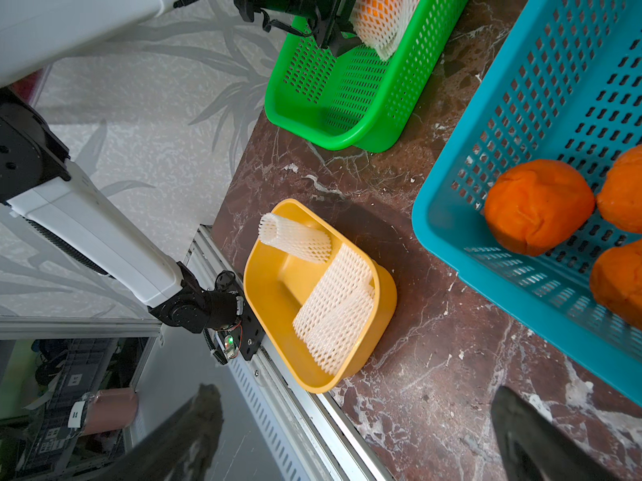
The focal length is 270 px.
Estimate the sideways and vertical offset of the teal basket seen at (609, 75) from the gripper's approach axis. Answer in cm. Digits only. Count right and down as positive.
23.0, -10.4
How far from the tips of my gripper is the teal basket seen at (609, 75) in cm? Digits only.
33.6
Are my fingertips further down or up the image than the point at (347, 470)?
up
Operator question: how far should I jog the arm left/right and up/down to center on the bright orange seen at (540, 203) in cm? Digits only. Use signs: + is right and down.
13.6, -2.3
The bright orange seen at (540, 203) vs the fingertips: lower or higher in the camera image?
higher
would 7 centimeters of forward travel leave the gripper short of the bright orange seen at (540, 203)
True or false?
true
